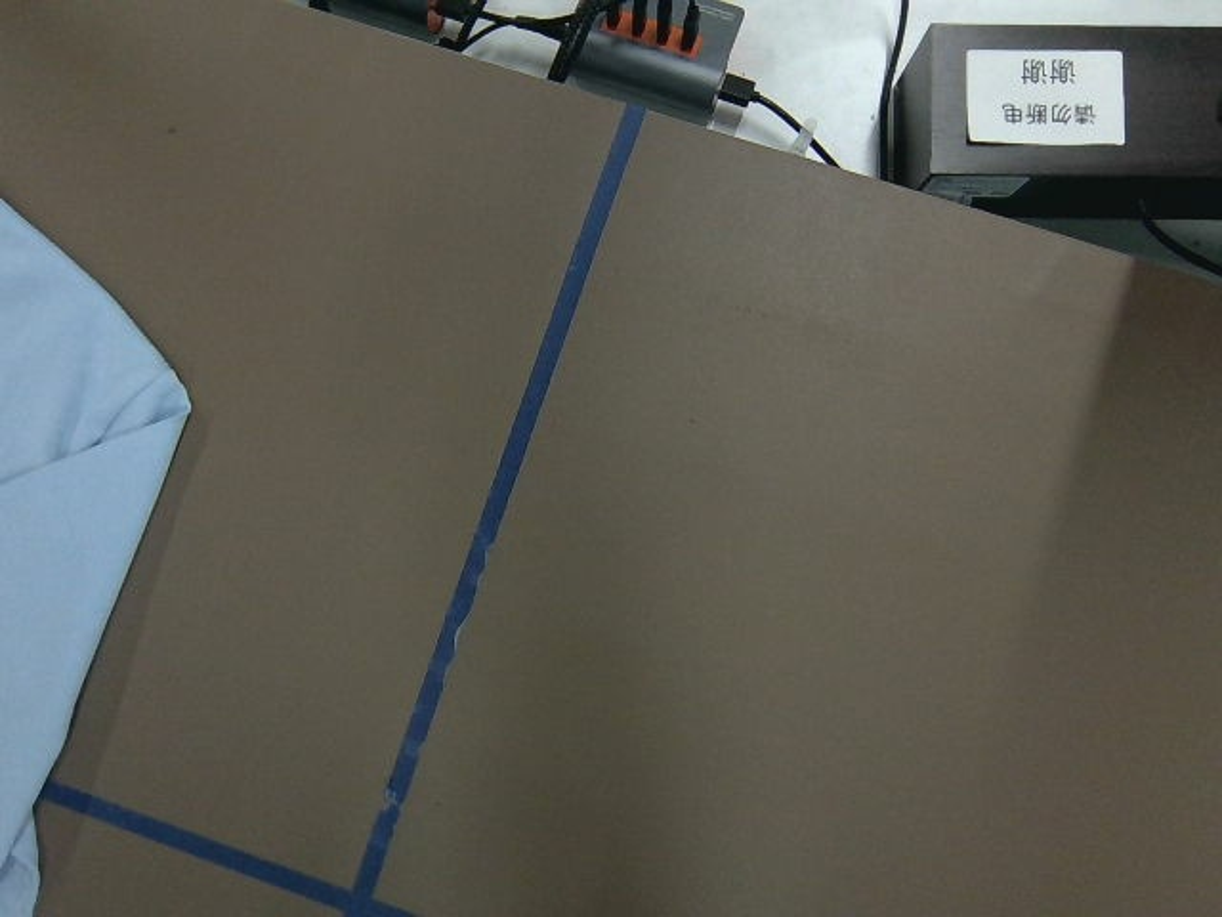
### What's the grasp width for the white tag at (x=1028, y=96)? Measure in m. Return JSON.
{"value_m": 0.050}

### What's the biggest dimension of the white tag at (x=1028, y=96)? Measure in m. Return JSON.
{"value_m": 0.080}

